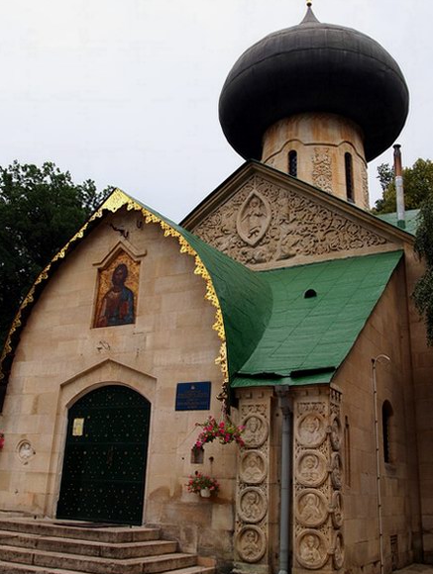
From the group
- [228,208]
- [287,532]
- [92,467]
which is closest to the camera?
[287,532]

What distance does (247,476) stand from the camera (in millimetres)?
7773

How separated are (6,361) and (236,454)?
5246 mm

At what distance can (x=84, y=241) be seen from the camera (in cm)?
1158

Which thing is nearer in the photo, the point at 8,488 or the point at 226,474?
the point at 226,474

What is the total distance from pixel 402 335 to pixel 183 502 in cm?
542

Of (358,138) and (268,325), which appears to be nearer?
(268,325)

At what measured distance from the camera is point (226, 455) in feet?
27.4

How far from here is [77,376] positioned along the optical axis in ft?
34.5

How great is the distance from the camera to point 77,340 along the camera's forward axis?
10.8 metres

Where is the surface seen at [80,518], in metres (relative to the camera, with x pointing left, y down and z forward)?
(2.19, 3.73, 9.68)

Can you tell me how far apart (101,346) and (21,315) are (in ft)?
6.59

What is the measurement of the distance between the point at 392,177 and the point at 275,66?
16757 mm

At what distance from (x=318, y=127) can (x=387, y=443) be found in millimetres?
8525

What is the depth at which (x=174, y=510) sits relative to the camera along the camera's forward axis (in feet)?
28.1

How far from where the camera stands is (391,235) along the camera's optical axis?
11.7 metres

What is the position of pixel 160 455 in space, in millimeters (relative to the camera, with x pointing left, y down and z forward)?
(853, 2550, 9045)

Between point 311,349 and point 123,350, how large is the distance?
3.42 meters

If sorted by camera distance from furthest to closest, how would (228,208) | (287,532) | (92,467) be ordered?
(228,208)
(92,467)
(287,532)

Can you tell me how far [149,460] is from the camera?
9.13 meters

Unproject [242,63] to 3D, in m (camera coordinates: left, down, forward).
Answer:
(-0.67, -5.83, 15.48)

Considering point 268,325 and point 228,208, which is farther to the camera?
point 228,208

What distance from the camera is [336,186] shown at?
594 inches
